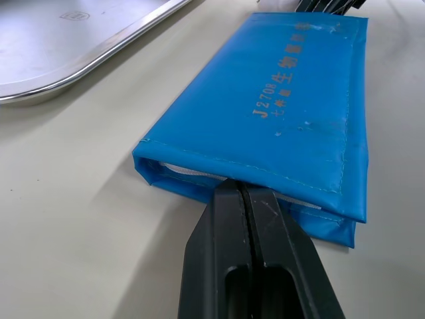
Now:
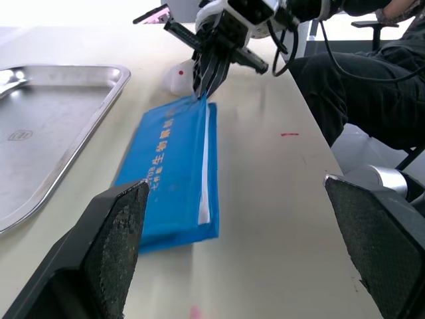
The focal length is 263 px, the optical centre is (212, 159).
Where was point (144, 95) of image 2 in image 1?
[231, 8]
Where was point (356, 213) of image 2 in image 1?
on the gripper
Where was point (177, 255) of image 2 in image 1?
hidden
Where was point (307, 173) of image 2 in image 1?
out of view
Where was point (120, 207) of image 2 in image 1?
on the gripper
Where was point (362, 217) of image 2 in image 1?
on the gripper
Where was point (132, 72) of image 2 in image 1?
out of view
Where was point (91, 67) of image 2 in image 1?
out of view
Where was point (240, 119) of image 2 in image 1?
hidden
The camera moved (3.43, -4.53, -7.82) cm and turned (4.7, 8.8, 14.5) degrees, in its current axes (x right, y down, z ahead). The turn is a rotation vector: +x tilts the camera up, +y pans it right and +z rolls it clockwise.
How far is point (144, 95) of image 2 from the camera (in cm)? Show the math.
In image 1: (231, 8)
Lens distortion: small
Corrected for the turn = (231, 8) rotated by (-4.7, -8.8, -14.5) degrees = (156, 39)
Disparity in y = 39 - 95 = -56 px
Pixels from centre = 39 - 159 = -120 px
Depth = (focal length * move down - pixels from centre * move ahead) / disparity = (263 * (-4.53) - (-120) * (-7.82)) / (-56) = (-1191.39 - 938.4) / (-56) = -2129.79 / (-56) = 38.0 cm
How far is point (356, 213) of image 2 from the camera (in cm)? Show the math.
In image 1: it moves with the camera, so can't triangulate
Depth ~ 8.2 cm
